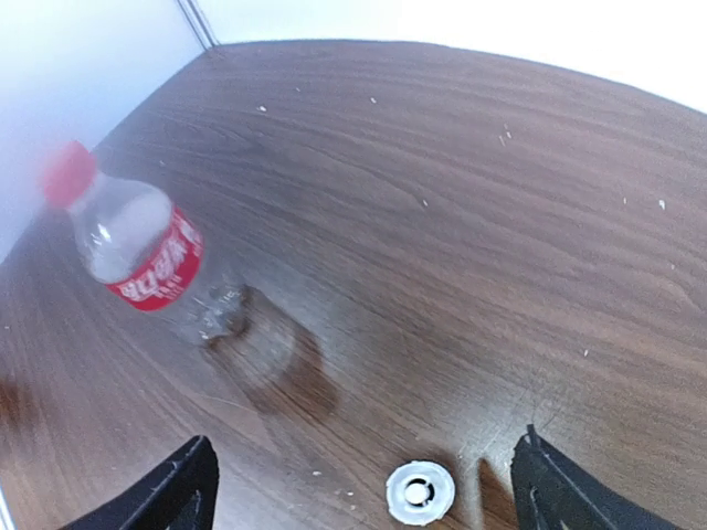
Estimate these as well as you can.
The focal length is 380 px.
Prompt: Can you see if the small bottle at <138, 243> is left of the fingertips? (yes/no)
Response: yes

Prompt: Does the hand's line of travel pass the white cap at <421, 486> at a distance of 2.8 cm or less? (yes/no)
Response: no

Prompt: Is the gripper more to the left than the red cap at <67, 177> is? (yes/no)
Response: no

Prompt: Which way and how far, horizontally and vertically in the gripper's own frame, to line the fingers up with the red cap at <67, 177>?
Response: left 13.0 cm, up 7.0 cm

